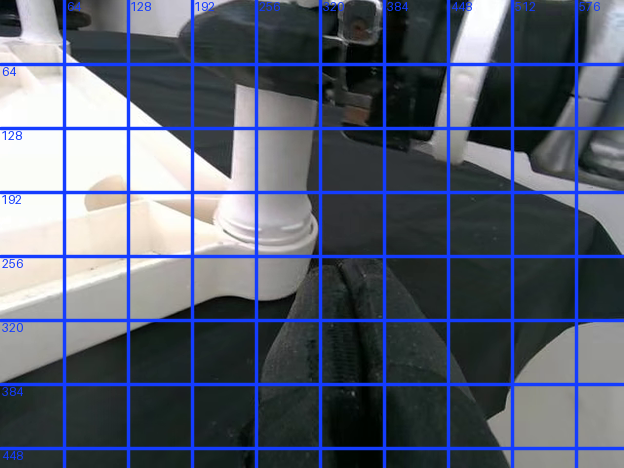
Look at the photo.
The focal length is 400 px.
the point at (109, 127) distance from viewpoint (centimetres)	36.7
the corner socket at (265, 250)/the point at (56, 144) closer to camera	corner socket at (265, 250)
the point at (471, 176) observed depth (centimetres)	44.8
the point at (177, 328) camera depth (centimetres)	19.5
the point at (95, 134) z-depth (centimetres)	34.8
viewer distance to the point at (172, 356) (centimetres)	18.1
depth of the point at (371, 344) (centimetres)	6.6
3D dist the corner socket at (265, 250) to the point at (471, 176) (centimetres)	33.0
